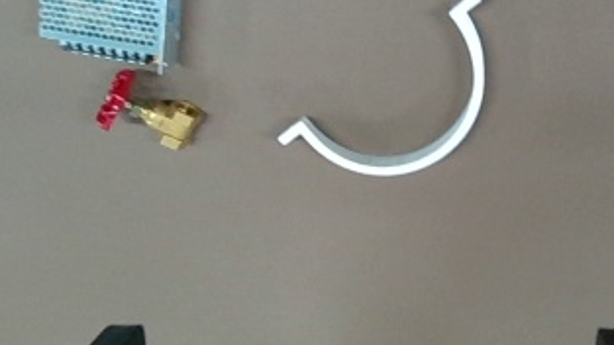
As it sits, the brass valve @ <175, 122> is four centimetres tall.
